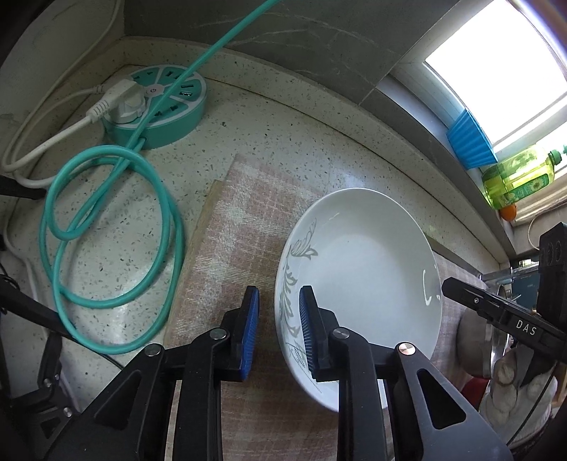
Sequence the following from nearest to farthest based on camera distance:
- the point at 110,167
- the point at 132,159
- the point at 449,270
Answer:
the point at 132,159 → the point at 110,167 → the point at 449,270

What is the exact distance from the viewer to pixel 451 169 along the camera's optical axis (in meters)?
0.273

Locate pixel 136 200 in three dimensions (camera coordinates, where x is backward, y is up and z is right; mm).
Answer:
(-155, 30, -121)

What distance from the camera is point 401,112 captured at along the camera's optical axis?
22.3 centimetres

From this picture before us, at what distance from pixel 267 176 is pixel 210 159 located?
65mm

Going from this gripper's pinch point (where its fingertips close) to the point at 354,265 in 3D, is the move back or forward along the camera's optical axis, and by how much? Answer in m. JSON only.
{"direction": "forward", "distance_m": 0.045}

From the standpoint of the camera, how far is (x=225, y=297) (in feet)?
0.421

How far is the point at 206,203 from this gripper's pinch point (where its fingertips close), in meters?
0.078

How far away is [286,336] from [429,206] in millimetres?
348

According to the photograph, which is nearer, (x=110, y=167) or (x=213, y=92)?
(x=110, y=167)

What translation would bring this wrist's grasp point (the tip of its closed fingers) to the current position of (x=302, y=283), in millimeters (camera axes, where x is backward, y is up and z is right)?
(-17, 2, 16)

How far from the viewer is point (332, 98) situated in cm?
22.6

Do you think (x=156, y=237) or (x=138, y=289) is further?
(x=156, y=237)

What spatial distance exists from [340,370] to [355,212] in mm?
135

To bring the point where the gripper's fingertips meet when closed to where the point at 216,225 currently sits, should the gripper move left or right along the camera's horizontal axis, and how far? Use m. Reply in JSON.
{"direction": "left", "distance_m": 0.040}

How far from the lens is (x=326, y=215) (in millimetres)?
158

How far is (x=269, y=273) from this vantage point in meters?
0.145

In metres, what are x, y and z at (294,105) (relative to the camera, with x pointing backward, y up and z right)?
(-0.247, 0.168, 0.019)

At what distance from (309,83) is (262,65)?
6.1cm

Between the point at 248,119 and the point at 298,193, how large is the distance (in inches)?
4.72

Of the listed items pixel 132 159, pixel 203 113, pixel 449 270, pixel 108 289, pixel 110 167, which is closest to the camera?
pixel 132 159

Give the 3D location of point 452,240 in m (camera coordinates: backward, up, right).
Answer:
(-0.325, -0.010, 0.335)

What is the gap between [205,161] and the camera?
18.8 centimetres

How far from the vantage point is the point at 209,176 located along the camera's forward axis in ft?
0.608

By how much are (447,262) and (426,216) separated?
8.8 centimetres

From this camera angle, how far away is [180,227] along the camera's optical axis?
0.158m

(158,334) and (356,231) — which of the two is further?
(356,231)
